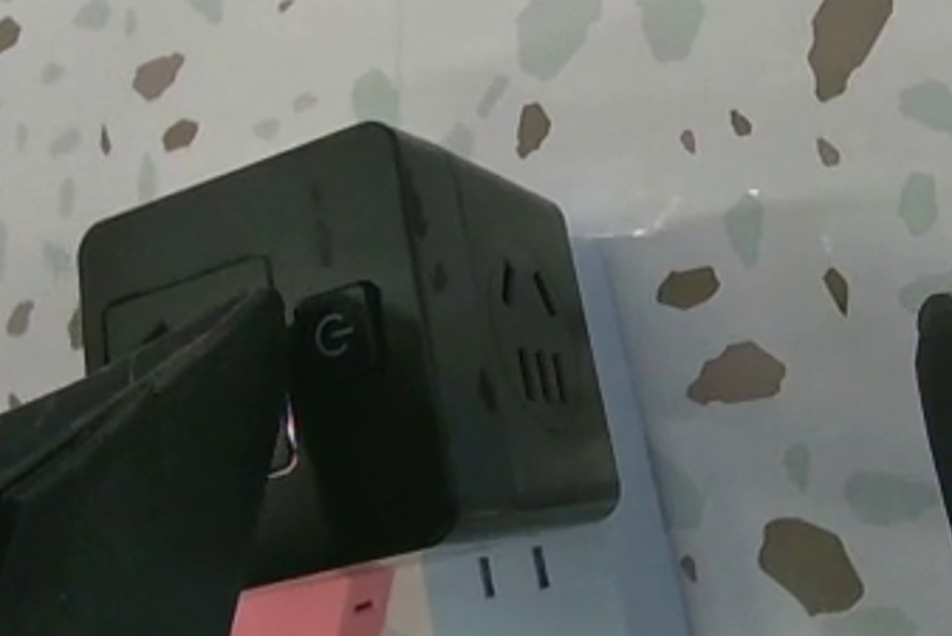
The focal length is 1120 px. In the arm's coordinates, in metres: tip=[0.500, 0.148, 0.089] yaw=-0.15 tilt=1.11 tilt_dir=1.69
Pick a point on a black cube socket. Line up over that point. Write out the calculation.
Black cube socket: at (442, 405)
Where the gripper would land: (800, 339)
Offset right in the picture ≈ -0.018 m
Offset up in the picture ≈ -0.011 m
Picture right, in the arm's axes = (cos(yaw), sin(yaw)) = (cos(-0.15), sin(-0.15)) = (0.989, -0.149)
Picture up, in the arm's axes = (-sin(yaw), cos(yaw)) = (0.149, 0.989)
Move = offset right · picture right + offset up · picture up = -0.018 · (0.989, -0.149) + (-0.011) · (0.149, 0.989) = (-0.019, -0.008) m
Goal = tip + move = (0.500, 0.148) + (-0.019, -0.008) = (0.481, 0.140) m
Distance to move = √((-0.019)² + (-0.008)²) = 0.021 m
Lined up to begin with (within 0.02 m)? 0.021 ≥ 0.02, so no
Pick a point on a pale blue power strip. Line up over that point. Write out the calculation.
Pale blue power strip: at (563, 631)
Where the gripper would land: (800, 339)
Offset right in the picture ≈ -0.038 m
Offset up in the picture ≈ -0.053 m
Picture right, in the arm's axes = (cos(yaw), sin(yaw)) = (cos(-0.15), sin(-0.15)) = (0.989, -0.149)
Picture up, in the arm's axes = (-sin(yaw), cos(yaw)) = (0.149, 0.989)
Move = offset right · picture right + offset up · picture up = -0.038 · (0.989, -0.149) + (-0.053) · (0.149, 0.989) = (-0.045, -0.047) m
Goal = tip + move = (0.500, 0.148) + (-0.045, -0.047) = (0.455, 0.101) m
Distance to move = √((-0.045)² + (-0.047)²) = 0.065 m
Lined up to begin with (within 0.02 m)? 0.065 ≥ 0.02, so no
